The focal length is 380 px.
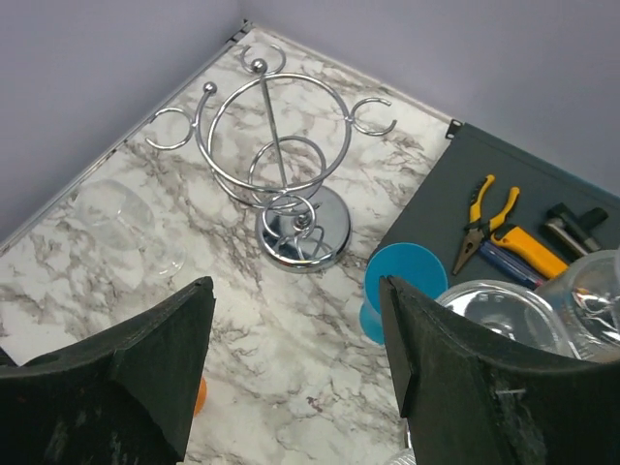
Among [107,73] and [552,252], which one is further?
[107,73]

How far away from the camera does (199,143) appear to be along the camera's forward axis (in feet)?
1.137

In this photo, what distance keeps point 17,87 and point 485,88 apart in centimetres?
68.9

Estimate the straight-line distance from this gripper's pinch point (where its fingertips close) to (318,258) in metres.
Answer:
0.399

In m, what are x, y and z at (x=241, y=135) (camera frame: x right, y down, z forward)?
(-0.125, -0.176, 0.666)

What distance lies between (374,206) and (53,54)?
529 mm

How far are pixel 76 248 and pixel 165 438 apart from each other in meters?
0.597

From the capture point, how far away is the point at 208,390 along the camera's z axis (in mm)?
498

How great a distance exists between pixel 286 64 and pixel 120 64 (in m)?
0.294

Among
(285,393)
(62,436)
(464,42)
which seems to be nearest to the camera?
(62,436)

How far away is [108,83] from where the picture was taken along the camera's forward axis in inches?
25.35

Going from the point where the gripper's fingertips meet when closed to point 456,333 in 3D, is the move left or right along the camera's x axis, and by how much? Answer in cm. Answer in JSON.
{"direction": "right", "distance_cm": 3.9}

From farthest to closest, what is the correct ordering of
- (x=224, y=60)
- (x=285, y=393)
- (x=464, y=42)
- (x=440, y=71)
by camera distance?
(x=224, y=60) > (x=440, y=71) > (x=464, y=42) > (x=285, y=393)

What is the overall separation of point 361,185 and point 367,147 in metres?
0.076

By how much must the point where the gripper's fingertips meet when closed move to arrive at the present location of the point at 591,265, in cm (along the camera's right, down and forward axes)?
(17.6, -0.1, 8.0)

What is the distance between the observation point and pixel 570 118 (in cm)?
52.8

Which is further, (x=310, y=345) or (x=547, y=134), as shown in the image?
(x=547, y=134)

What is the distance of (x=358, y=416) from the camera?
1.569 feet

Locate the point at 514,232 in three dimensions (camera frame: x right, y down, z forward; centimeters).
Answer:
(26.7, -0.3, 49.9)

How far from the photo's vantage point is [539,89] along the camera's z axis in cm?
52.4

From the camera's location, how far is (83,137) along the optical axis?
658 mm

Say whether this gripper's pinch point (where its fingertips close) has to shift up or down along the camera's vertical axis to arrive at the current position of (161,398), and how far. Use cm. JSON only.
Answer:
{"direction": "down", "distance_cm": 2.2}

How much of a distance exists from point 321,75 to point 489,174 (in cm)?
36.4

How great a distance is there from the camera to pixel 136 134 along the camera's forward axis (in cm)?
69.3

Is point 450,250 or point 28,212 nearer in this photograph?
point 450,250

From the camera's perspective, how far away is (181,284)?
56.0 centimetres

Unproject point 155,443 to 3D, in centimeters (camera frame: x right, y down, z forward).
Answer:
(-3.9, 5.2, 9.3)
